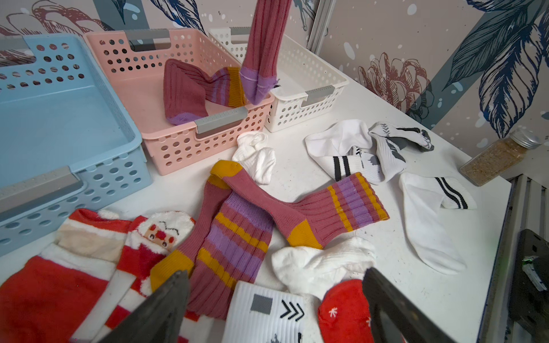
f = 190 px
the red sock seen at [258, 72] L/R: left
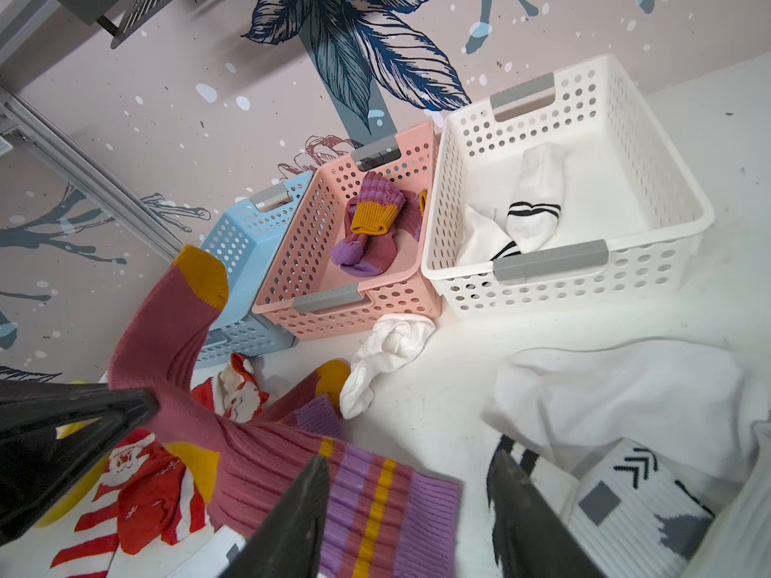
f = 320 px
the white basket seen at [638, 213] L/R: right
